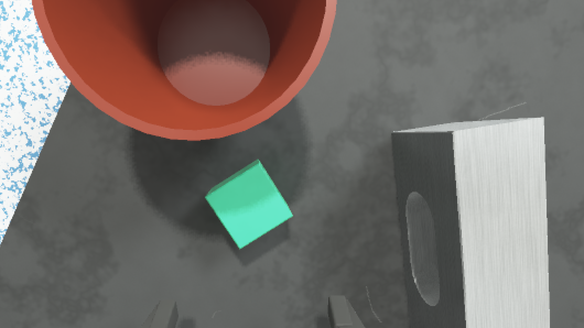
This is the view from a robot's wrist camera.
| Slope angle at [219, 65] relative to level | 0 degrees |
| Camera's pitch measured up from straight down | 8 degrees |
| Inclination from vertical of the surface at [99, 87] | 10 degrees |
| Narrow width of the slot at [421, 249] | 3.0 cm |
